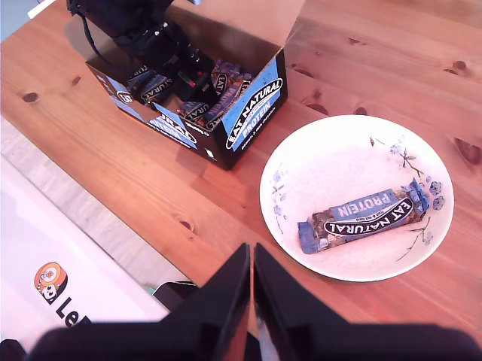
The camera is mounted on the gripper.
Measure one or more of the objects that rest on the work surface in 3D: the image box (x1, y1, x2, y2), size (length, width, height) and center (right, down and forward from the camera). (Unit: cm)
- white floral plate: [260, 115, 454, 281], [18.7, 18.7, 3.6], [12.0, 1.7, 37.4] cm

